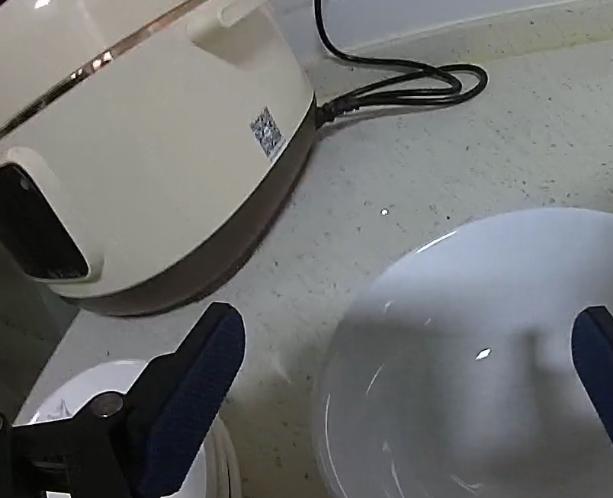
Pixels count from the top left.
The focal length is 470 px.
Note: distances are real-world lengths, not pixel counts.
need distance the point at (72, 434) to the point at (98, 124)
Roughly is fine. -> Straight line: 18 centimeters.
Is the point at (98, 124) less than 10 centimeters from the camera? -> no
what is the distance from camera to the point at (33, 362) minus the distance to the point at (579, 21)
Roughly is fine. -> Roughly 26 centimeters farther from the camera.
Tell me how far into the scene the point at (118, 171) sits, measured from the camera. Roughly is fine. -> Estimated at 22 centimeters.
